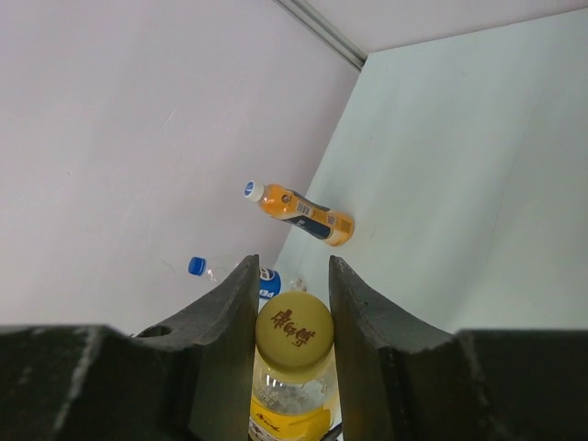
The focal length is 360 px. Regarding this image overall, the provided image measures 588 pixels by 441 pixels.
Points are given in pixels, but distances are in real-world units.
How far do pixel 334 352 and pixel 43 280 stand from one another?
0.723 metres

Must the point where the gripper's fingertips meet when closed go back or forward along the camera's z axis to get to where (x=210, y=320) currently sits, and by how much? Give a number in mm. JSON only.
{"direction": "back", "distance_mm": 66}

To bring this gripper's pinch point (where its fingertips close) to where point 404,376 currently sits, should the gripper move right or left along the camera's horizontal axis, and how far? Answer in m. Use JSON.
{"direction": "right", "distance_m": 0.016}

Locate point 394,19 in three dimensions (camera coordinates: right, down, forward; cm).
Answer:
(18.4, -38.8, 67.9)

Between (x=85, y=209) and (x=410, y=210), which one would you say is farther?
(x=85, y=209)

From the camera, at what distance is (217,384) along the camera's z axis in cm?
7.1

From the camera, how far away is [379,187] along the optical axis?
662 mm

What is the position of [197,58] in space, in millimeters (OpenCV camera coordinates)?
(-198, -323, 699)

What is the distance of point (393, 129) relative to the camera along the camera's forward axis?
2.249 feet

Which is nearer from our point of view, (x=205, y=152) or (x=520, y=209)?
(x=520, y=209)

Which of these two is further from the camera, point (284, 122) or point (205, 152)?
point (284, 122)

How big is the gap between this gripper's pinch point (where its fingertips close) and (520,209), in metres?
0.418

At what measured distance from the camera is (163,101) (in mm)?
689

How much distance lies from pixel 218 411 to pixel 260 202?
0.514 meters

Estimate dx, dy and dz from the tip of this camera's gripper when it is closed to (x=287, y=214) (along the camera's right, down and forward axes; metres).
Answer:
(-0.017, -0.031, 0.442)

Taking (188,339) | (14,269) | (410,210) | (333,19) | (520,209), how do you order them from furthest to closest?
(333,19) > (14,269) > (410,210) > (520,209) > (188,339)

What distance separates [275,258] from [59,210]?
1.553ft

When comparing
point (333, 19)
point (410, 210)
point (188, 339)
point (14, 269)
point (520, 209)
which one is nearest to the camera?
point (188, 339)

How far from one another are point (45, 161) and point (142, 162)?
15.9 centimetres

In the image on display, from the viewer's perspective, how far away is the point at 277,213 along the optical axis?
23.19 inches

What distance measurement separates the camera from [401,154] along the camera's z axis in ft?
2.126

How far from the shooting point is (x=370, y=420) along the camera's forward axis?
72 millimetres

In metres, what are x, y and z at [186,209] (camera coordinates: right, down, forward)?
(-0.239, -0.028, 0.764)

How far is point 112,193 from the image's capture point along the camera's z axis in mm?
684

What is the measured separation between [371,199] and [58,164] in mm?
564

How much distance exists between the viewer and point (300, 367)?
4.76 inches
